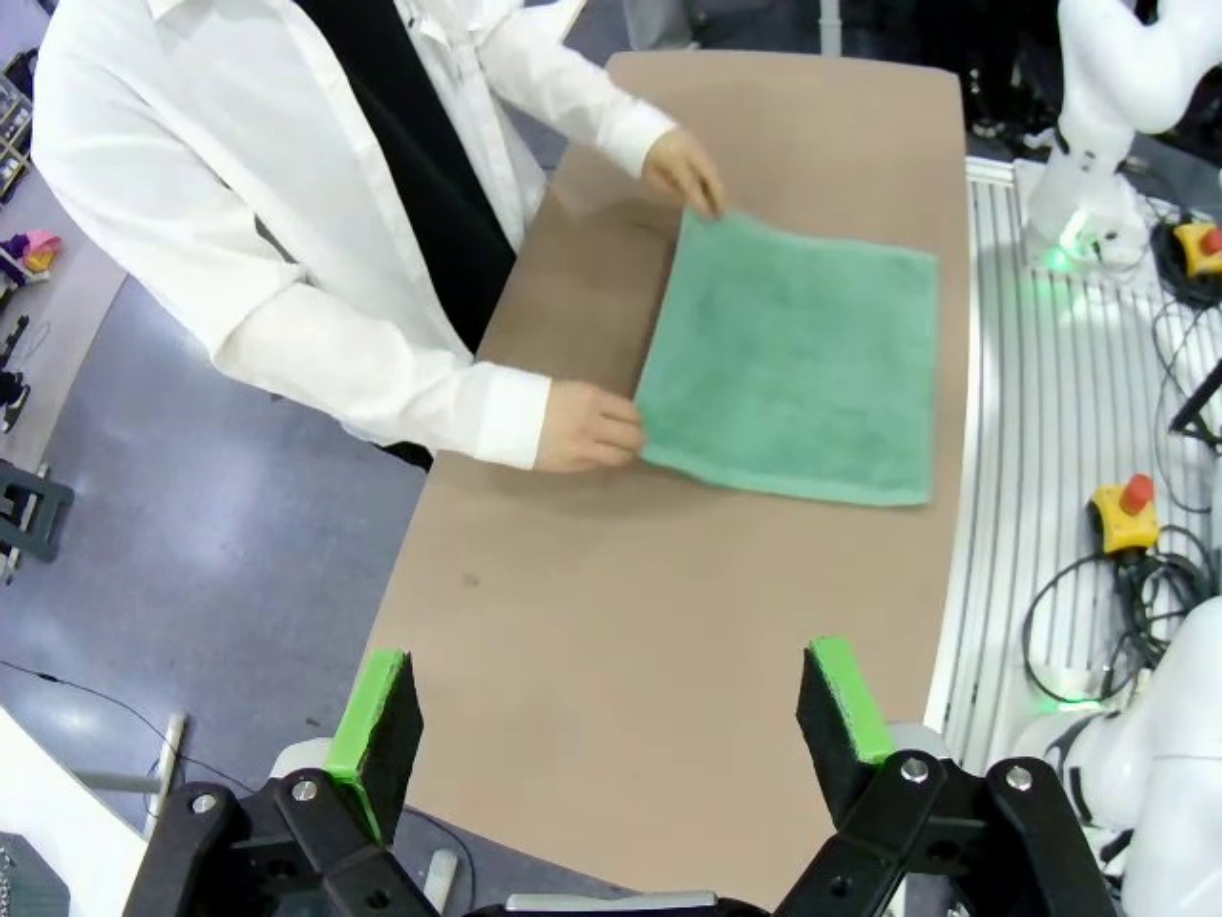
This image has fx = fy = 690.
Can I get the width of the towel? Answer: 33.1 centimeters
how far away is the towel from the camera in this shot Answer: 76.8 centimeters
